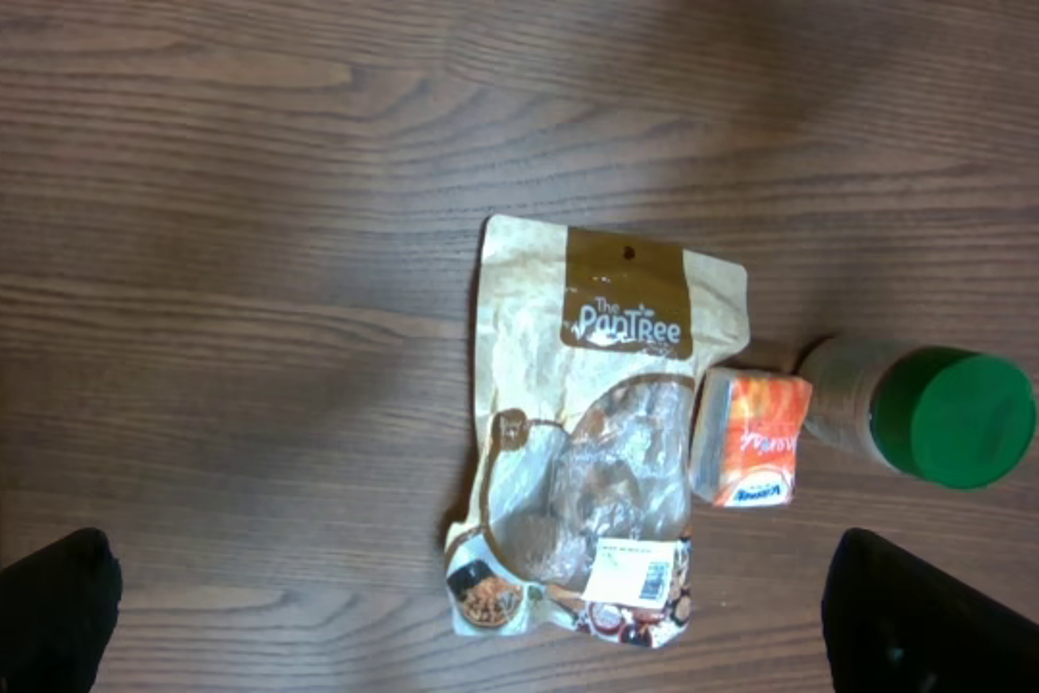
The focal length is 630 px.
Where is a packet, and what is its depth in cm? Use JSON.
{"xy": [610, 310], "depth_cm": 32.0}
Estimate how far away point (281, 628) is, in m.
0.352
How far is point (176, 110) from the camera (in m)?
0.308
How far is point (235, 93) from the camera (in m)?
0.311
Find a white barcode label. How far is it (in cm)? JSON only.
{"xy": [632, 570], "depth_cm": 33.6}
